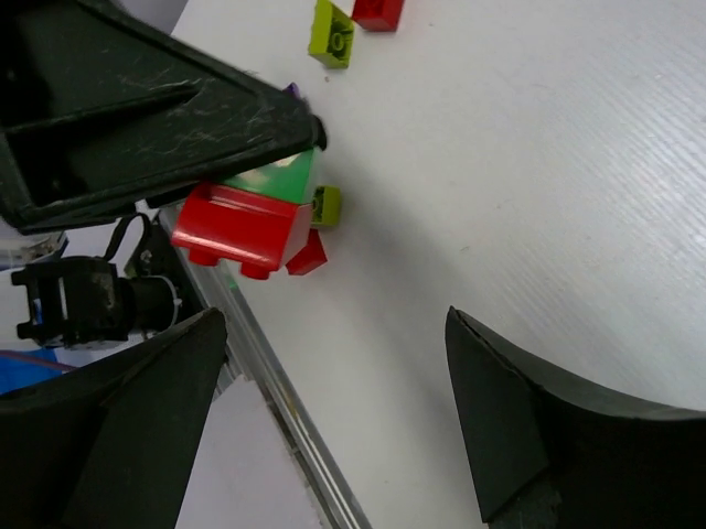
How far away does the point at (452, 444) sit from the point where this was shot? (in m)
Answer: 0.310
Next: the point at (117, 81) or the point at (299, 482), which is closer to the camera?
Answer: point at (117, 81)
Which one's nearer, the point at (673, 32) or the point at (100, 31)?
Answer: point at (100, 31)
